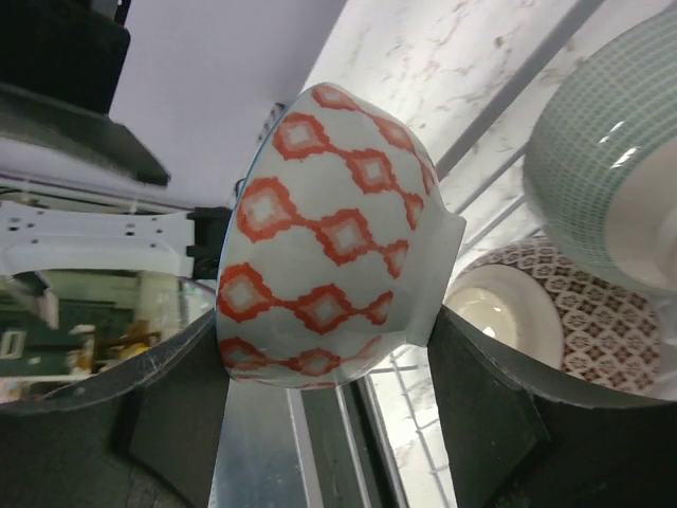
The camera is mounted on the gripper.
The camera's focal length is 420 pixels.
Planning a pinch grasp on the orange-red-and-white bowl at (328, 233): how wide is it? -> 68 mm
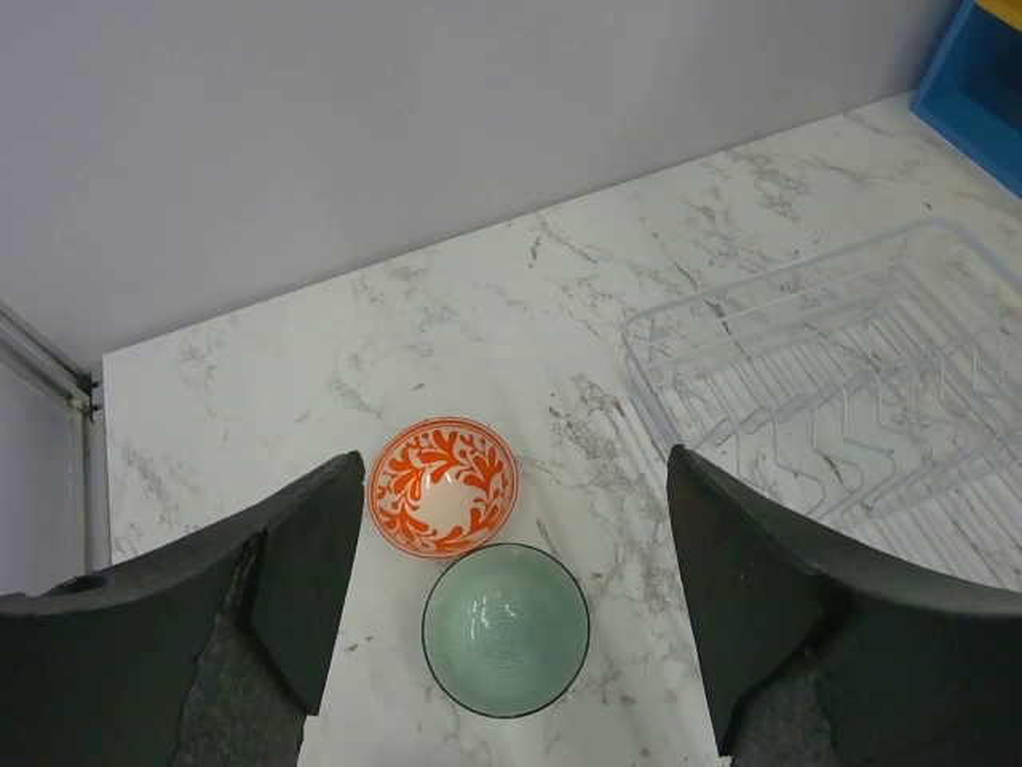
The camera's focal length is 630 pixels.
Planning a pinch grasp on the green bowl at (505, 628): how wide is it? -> 111 mm
